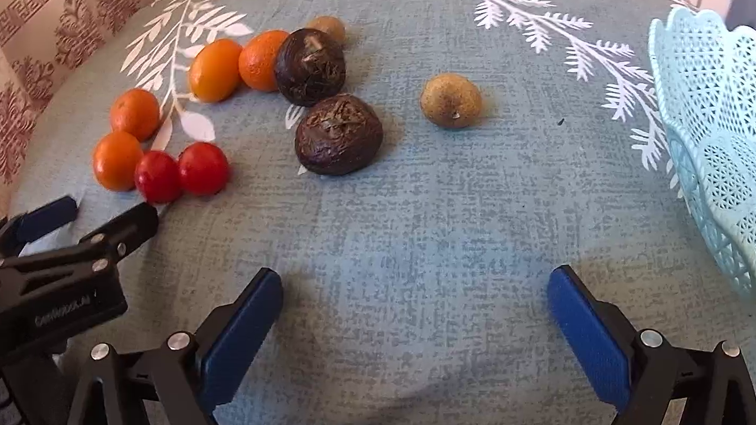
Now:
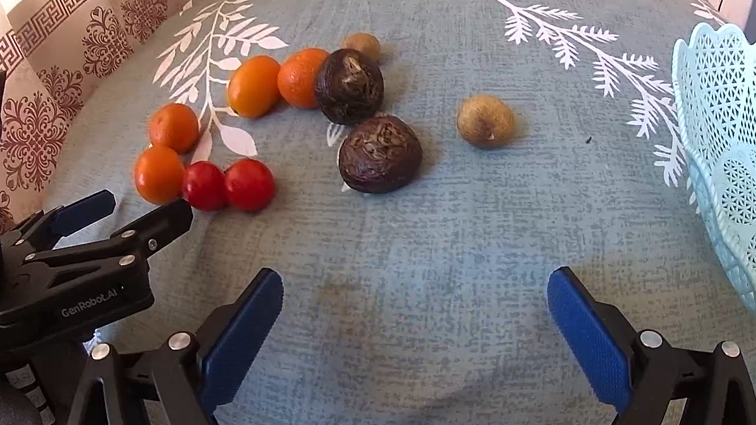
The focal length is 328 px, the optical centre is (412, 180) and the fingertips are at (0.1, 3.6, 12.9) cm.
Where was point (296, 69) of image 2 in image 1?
[257, 51]
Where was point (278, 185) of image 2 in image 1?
[234, 169]
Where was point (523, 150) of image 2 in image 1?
[492, 131]
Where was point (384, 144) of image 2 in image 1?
[341, 121]
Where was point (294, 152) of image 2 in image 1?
[252, 136]
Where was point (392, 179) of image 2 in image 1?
[349, 159]
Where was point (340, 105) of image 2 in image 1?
[299, 86]
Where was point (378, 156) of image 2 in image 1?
[335, 134]
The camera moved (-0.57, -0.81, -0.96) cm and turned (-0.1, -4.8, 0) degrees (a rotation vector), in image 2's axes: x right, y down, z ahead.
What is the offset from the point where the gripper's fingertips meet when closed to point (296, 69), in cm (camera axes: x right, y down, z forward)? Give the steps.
Match in image 1: (257, 51)
Lens distortion: too large to triangulate
Depth by eye ≈ 17.5 cm
Right of the camera ≈ -6.7 cm
Down from the camera ≈ -6.4 cm
From the fingertips = (right, down, depth) - fingertips = (-6.7, -6.4, 17.5) - (0.1, 3.6, 12.9) = (-6.8, -10.0, 4.6) cm
If I closed now, would that point be between the fingertips? no
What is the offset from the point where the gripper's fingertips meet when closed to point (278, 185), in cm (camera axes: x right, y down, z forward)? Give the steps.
Match in image 1: (234, 169)
Lens distortion: too large to triangulate
Depth by eye ≈ 16.3 cm
Right of the camera ≈ -7.0 cm
Down from the camera ≈ 0.3 cm
From the fingertips = (right, down, depth) - fingertips = (-7.0, 0.3, 16.3) - (0.1, 3.6, 12.9) = (-7.1, -3.3, 3.4) cm
If I closed now, would that point be between the fingertips? no
